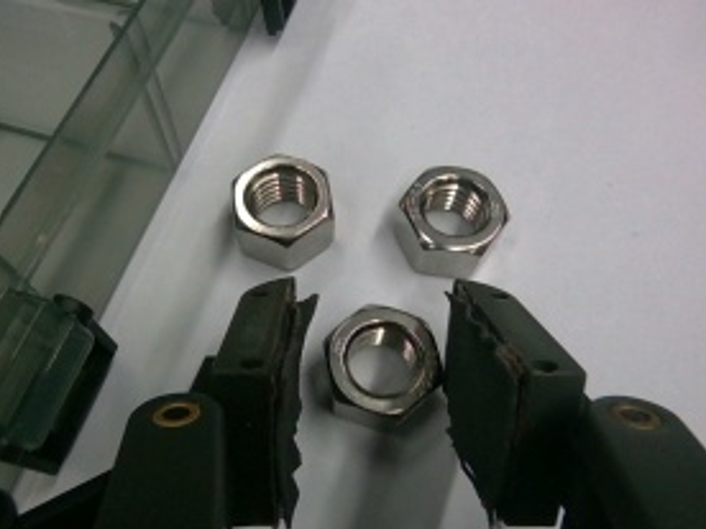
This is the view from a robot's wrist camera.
Tell me how wide the steel nut near x=379, y=402 is. Measure in cm. Format: JSON Answer: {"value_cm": 2.0}
How far does the camera sit from the steel nut near x=379, y=402, in cm? Format: JSON Answer: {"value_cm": 9.9}
